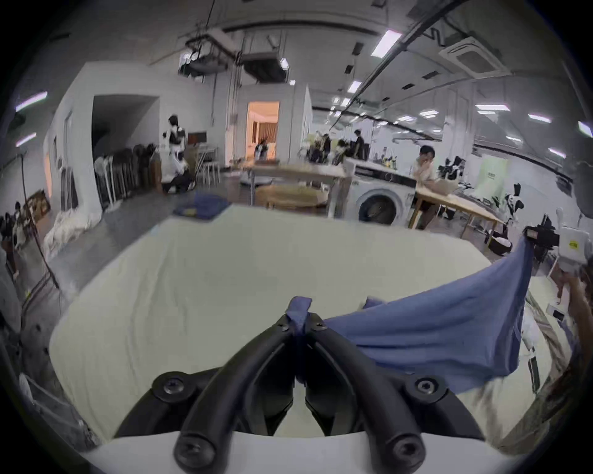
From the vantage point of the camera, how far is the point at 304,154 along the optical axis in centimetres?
254.4

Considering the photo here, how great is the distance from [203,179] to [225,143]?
2.047m

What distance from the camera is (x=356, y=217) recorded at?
4.730 ft

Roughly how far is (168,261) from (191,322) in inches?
10.58

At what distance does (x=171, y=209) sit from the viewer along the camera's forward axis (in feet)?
7.405

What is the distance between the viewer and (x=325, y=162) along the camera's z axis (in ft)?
8.308

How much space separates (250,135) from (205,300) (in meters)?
6.587

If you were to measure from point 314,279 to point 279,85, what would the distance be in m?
6.555

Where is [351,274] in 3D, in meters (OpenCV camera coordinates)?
(0.180, 0.123, 0.558)

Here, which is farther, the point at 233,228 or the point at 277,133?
the point at 277,133

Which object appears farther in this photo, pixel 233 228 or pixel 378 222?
pixel 378 222

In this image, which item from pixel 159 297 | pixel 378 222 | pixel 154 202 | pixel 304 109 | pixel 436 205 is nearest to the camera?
pixel 159 297

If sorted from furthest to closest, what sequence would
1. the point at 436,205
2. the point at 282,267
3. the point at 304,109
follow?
the point at 304,109, the point at 436,205, the point at 282,267

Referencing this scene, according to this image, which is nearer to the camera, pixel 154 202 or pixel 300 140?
pixel 154 202

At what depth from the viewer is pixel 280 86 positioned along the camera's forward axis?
4456 millimetres

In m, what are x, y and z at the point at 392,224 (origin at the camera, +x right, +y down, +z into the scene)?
(0.861, -0.115, 1.435)

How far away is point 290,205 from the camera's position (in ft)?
4.958

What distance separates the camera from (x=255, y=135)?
5.559m

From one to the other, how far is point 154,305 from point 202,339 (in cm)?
17.6

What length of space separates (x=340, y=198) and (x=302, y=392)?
1513 millimetres

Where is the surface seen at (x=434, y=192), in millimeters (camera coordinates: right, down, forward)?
(1444, -473, 1446)

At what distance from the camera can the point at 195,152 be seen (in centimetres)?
360.1

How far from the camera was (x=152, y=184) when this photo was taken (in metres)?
3.237
